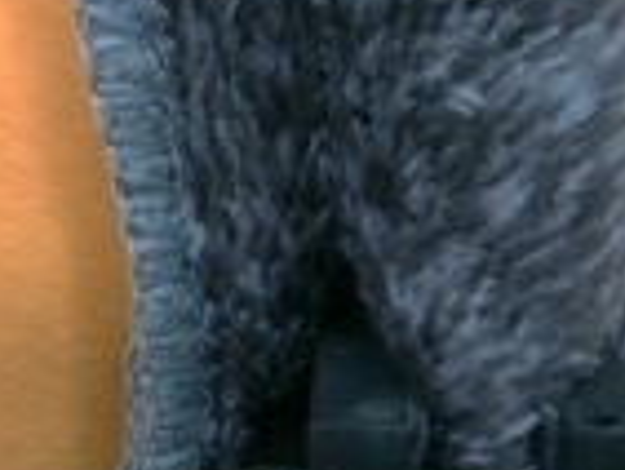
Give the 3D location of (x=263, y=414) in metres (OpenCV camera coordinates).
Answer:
(-0.004, 0.017, 0.089)

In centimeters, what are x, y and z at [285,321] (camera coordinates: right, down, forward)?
(-0.2, 0.8, 8.6)

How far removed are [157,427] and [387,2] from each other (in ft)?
0.139

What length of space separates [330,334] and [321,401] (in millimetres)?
11

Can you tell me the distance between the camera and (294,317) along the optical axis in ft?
0.283

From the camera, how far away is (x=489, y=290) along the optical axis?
78 mm

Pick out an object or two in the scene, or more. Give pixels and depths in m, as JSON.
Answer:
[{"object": "grey fleece cloth", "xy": [467, 90], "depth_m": 0.075}]

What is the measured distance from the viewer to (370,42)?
0.252ft

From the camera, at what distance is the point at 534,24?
0.245ft

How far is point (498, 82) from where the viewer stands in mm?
75

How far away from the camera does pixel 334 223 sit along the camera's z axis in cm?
8.5

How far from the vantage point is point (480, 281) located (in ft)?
0.254

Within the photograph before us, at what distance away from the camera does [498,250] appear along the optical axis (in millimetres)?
77
